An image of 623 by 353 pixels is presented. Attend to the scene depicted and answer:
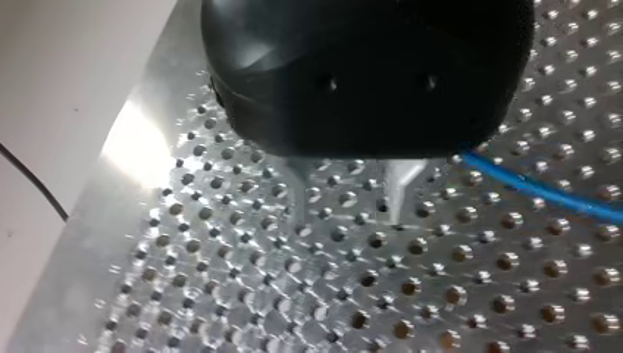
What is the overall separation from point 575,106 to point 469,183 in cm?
6.9

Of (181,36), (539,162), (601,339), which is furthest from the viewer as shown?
(181,36)

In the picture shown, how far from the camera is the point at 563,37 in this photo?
0.25 m

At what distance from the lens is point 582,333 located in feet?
0.62

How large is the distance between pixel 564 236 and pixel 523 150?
1.86 inches

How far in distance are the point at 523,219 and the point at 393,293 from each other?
0.07m

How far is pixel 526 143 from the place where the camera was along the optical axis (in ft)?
0.76

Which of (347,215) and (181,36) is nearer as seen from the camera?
(347,215)

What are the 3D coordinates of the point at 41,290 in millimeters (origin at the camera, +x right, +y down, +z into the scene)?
(-161, 61, 264)

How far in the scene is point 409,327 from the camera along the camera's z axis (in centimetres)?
20.7

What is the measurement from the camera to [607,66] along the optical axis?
23.8 cm

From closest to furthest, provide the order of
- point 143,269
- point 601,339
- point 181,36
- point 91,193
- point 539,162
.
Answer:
1. point 601,339
2. point 539,162
3. point 143,269
4. point 91,193
5. point 181,36

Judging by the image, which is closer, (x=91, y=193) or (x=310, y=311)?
(x=310, y=311)

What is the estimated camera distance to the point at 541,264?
205 mm

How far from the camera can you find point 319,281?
0.23 metres

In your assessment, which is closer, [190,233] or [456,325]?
[456,325]

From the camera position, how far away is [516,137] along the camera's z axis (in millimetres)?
233

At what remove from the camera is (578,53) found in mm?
245

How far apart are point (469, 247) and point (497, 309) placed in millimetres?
30

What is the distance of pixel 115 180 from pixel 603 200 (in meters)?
0.27

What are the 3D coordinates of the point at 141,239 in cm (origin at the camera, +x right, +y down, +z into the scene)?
(-10.1, 3.1, 26.2)

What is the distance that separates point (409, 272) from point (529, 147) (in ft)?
0.29

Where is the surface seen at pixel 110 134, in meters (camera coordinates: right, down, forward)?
(-0.139, -0.035, 0.305)
